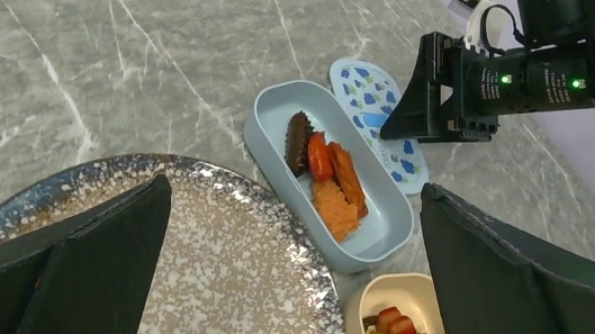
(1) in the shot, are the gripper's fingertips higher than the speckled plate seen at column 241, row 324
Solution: yes
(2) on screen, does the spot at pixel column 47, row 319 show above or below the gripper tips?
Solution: below
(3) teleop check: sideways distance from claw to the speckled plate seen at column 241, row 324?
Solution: left 46 mm
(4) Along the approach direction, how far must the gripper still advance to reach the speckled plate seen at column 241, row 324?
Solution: 19 mm
